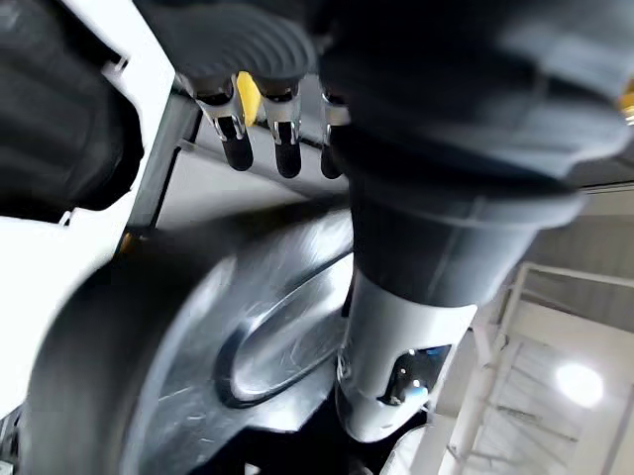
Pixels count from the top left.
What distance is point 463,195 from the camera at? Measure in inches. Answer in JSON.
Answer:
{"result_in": 2.2}
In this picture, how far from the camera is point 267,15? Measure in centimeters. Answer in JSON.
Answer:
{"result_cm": 6.6}
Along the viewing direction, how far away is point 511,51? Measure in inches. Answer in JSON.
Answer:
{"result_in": 1.9}
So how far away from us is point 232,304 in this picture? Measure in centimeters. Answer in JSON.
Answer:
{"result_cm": 15.5}
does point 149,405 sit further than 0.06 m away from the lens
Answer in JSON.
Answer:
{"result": true}
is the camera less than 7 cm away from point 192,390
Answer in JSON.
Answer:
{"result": false}
